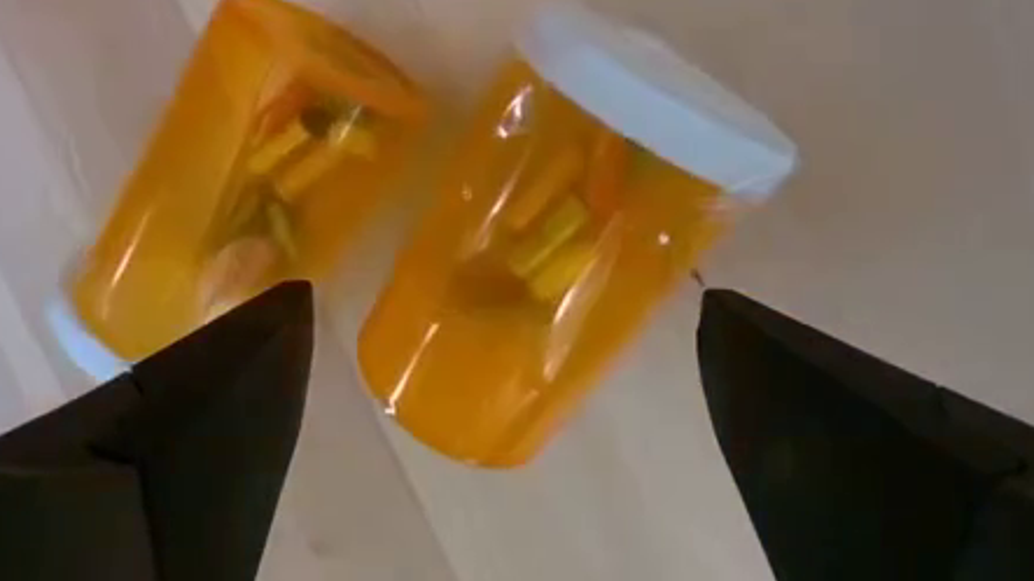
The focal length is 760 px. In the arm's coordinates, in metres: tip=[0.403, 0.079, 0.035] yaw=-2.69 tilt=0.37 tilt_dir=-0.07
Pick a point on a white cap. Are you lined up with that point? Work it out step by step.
White cap: pixel (636, 110)
Going straight down, the gripper lands at: (518, 309)
Offset right in the picture ≈ 0.016 m
Offset up in the picture ≈ 0.031 m
Picture right, in the arm's axes = (cos(yaw), sin(yaw)) = (cos(-2.69), sin(-2.69)) = (-0.900, -0.436)
Picture up, in the arm's axes = (-sin(yaw), cos(yaw)) = (0.436, -0.900)
Move = offset right × picture right + offset up × picture up = 0.016 × (-0.900, -0.436) + 0.031 × (0.436, -0.900) = (-0.001, -0.035) m
Goal = tip + move = (0.403, 0.079) + (-0.001, -0.035) = (0.402, 0.044) m
Distance to move = √((-0.001)² + (-0.035)²) = 0.035 m
Lined up (within 0.02 m)? 0.035 ≥ 0.02, so no
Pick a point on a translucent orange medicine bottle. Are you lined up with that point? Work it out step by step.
Translucent orange medicine bottle: pixel (295, 115)
Going straight down, the gripper lands at: (518, 309)
Offset right in the picture ≈ -0.041 m
Offset up in the picture ≈ 0.029 m
Picture right, in the arm's axes = (cos(yaw), sin(yaw)) = (cos(-2.69), sin(-2.69)) = (-0.900, -0.436)
Picture up, in the arm's axes = (-sin(yaw), cos(yaw)) = (0.436, -0.900)
Move = offset right × picture right + offset up × picture up = -0.041 × (-0.900, -0.436) + 0.029 × (0.436, -0.900) = (0.050, -0.008) m
Goal = tip + move = (0.403, 0.079) + (0.050, -0.008) = (0.453, 0.071) m
Distance to move = √(0.050² + (-0.008)²) = 0.051 m
Lined up (within 0.02 m)? 0.051 ≥ 0.02, so no
